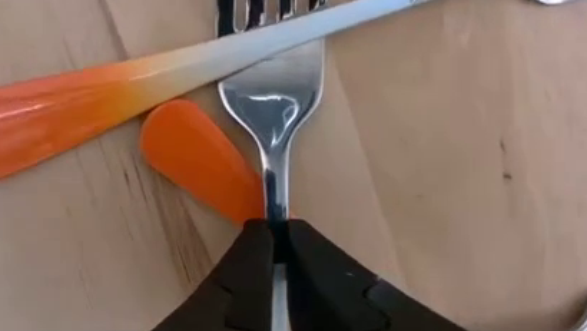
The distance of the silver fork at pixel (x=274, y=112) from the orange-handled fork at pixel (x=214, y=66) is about 1.7 cm.
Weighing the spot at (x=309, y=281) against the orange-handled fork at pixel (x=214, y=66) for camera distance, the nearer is the spot at (x=309, y=281).
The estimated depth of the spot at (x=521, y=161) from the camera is 12.3 cm.
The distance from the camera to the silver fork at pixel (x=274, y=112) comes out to 10.7 cm.
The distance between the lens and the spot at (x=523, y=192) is 12.5 cm.
